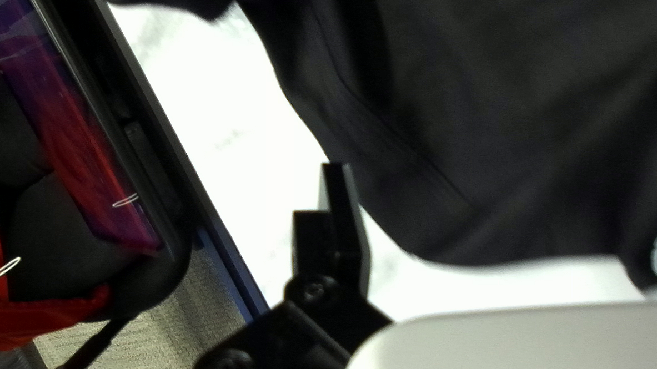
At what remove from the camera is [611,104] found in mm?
206

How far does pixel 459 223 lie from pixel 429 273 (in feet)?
0.113

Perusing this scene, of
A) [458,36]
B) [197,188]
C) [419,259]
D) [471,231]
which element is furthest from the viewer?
[197,188]

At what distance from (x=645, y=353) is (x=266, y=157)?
0.208 metres

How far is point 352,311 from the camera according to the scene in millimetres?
103

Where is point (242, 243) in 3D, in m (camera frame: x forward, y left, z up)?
(0.298, 0.044, -0.030)

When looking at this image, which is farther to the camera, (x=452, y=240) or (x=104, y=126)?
(x=104, y=126)

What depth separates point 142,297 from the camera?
94.0 cm

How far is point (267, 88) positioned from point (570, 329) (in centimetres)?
19.5

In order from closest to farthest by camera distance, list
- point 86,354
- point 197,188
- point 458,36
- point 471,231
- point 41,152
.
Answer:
point 458,36 → point 471,231 → point 197,188 → point 41,152 → point 86,354

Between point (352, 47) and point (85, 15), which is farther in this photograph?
point (85, 15)

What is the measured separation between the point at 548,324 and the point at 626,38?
0.149 m

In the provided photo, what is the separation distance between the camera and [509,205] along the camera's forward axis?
23.1 cm

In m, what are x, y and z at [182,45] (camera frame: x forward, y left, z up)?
(0.263, 0.067, 0.064)

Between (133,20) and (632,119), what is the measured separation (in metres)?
0.208

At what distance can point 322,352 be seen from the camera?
0.100 metres

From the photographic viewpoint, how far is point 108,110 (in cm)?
28.5

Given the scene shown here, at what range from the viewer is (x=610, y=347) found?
79mm

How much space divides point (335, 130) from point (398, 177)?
32 millimetres

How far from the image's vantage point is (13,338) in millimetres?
879

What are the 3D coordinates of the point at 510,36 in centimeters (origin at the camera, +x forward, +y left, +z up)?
(21.0, -6.2, 5.1)

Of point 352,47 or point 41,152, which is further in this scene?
point 41,152

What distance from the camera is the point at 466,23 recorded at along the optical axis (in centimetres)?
21.4
